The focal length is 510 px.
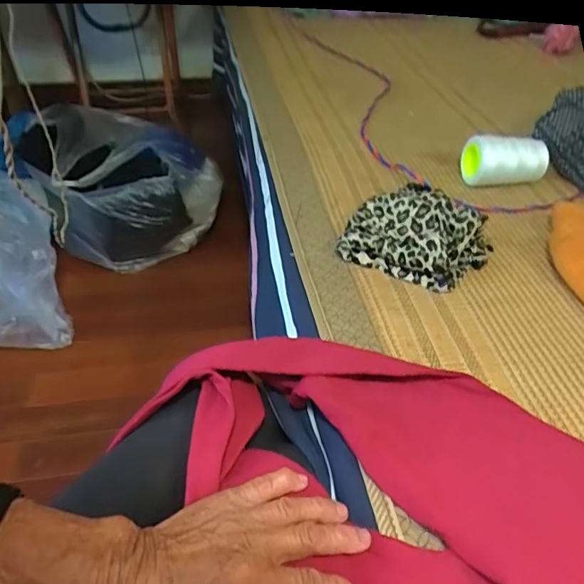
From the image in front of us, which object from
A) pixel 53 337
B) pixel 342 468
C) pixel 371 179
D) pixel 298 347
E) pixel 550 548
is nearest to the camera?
pixel 550 548

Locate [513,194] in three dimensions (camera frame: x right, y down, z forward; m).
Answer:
(0.298, -0.131, 0.684)

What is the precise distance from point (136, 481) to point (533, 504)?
30.5 cm

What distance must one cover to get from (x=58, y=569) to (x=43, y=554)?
1.2 cm

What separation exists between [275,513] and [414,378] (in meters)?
0.157

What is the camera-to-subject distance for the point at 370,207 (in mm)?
563

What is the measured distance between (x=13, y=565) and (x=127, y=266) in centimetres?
93.1

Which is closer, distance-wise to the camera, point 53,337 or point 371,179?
point 371,179

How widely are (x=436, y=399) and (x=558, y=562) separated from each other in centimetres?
13.1

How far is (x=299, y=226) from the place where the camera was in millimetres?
601

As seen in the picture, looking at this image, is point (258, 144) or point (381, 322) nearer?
point (381, 322)

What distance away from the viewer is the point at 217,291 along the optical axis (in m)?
1.129

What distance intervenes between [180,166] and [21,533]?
0.891 metres

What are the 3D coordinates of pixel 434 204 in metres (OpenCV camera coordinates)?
(0.160, -0.099, 0.569)

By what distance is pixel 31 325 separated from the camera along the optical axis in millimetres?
956

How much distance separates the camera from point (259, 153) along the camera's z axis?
2.312 feet

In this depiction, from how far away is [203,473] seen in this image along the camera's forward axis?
0.367 m

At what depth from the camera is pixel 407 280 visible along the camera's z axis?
53.3cm

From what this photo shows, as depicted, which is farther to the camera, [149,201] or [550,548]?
[149,201]

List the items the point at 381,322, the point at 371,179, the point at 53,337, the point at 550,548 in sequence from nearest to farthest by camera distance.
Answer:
the point at 550,548, the point at 381,322, the point at 371,179, the point at 53,337

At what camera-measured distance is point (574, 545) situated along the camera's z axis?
1.023 feet

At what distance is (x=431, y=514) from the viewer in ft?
1.120

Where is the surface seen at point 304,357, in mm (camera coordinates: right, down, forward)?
(10, 54, 415)
